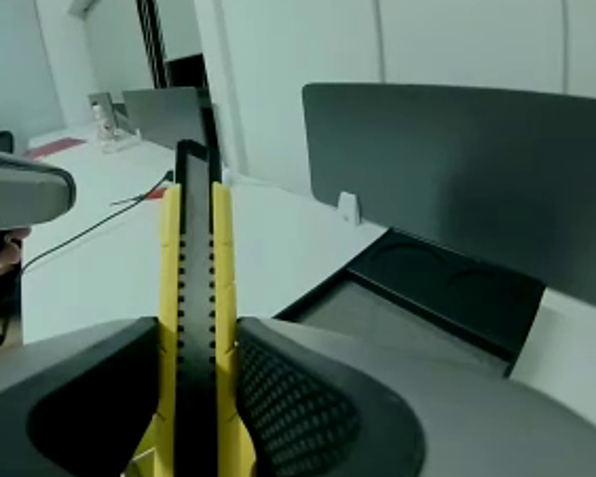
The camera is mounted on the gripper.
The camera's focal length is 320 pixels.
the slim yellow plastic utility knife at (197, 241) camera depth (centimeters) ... 12.1
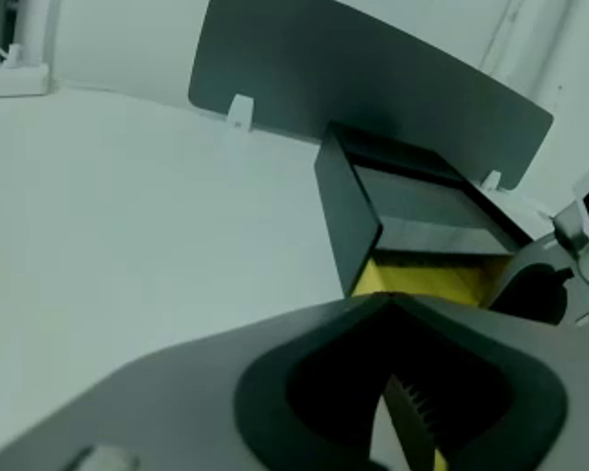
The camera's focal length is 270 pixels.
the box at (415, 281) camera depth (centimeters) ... 26.1
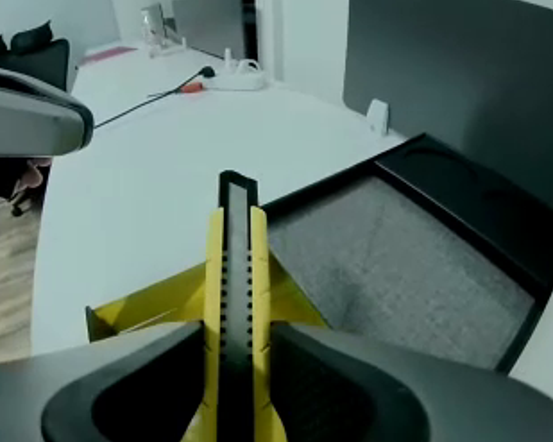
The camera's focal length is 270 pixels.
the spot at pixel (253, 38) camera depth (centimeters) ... 77.0
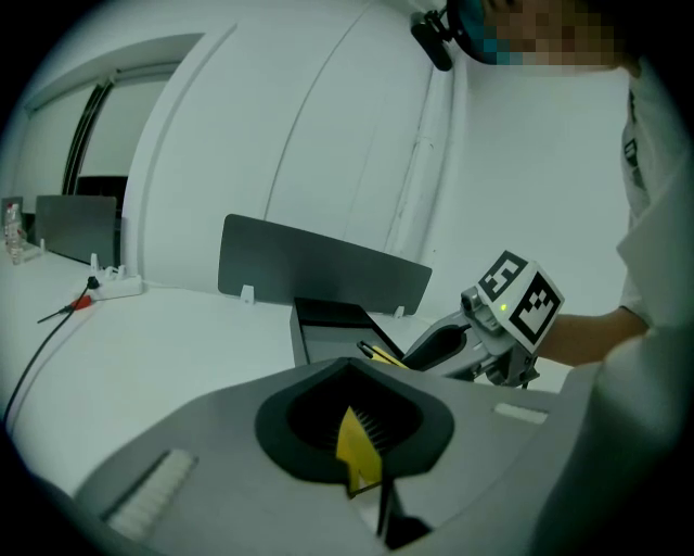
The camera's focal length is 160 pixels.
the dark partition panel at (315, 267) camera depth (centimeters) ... 51.1
